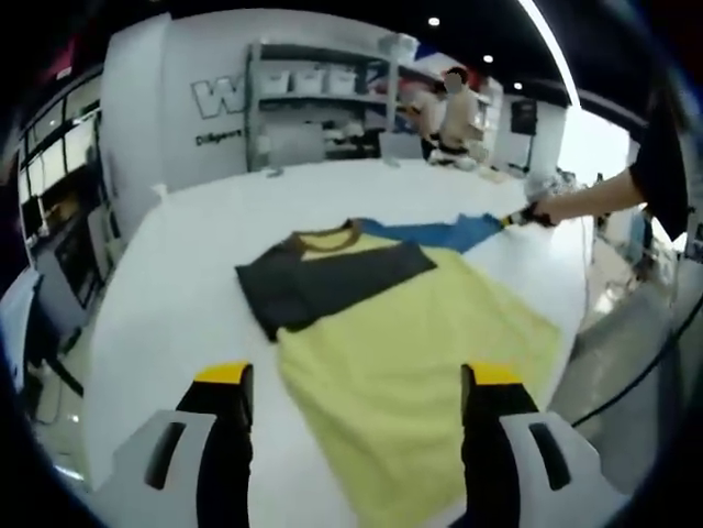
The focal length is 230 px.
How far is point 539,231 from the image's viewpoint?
595 mm

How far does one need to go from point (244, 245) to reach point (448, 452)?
456mm

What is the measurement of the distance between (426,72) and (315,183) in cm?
253.7

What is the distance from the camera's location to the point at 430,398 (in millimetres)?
198

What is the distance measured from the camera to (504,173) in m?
1.56

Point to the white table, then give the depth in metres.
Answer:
[176,286], 0.309 metres

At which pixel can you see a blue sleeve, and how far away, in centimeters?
(439, 232), 49.8 centimeters

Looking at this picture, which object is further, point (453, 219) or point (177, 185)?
point (177, 185)

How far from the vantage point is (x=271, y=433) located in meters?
0.16

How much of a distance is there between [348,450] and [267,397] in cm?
9.5

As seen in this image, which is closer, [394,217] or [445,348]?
[445,348]

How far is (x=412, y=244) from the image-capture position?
42.7 cm

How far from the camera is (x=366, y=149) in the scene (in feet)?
7.38

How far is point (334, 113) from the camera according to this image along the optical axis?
2.22 metres

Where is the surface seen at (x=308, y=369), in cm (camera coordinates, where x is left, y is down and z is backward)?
(5.0, 10.5, -22.0)

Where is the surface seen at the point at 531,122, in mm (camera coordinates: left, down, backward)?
(-1464, -1204, -1282)

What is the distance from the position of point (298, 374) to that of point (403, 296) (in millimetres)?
180

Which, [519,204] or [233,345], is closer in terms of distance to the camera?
[233,345]

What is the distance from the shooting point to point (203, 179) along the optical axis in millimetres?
1964
